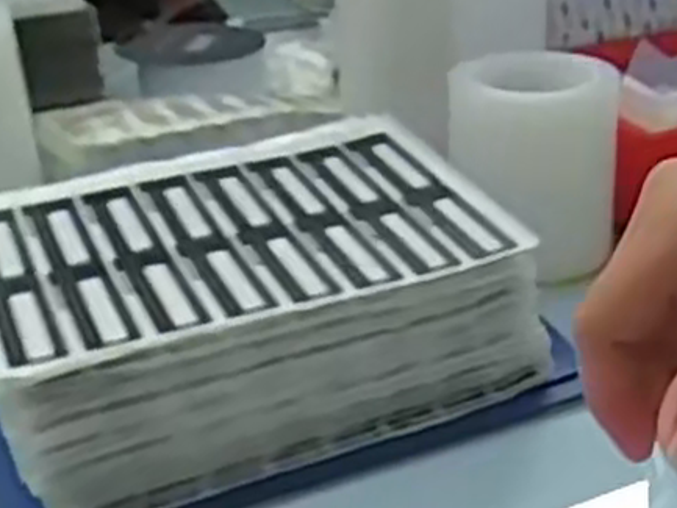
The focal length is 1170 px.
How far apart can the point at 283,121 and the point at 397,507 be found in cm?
38.3

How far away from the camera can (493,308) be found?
0.596 m

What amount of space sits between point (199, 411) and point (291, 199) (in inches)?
6.14

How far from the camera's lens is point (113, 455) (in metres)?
0.545

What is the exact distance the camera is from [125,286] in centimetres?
58.9

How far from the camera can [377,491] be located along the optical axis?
56.9 centimetres

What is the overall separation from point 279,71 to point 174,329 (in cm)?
56.4

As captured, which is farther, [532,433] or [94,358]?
[532,433]

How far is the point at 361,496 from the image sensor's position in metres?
0.565

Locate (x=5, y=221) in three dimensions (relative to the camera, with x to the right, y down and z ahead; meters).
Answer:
(-0.179, -0.018, 0.664)

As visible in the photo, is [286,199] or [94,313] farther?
[286,199]

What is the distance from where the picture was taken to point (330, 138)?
0.741 meters

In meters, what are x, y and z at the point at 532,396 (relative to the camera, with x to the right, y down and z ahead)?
(0.103, 0.076, 0.618)

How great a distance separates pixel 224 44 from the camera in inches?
41.05

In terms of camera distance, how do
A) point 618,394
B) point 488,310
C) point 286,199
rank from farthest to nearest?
point 286,199, point 488,310, point 618,394

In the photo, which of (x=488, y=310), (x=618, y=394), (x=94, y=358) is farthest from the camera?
(x=488, y=310)

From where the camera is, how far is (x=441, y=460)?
58.1 cm

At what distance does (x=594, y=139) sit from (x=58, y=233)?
1.052ft

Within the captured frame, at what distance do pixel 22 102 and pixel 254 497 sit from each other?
394mm

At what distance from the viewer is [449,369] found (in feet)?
1.977

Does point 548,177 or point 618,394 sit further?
point 548,177

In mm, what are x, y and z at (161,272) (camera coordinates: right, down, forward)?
(-88, 10, 602)

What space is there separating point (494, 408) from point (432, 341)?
5.4 cm
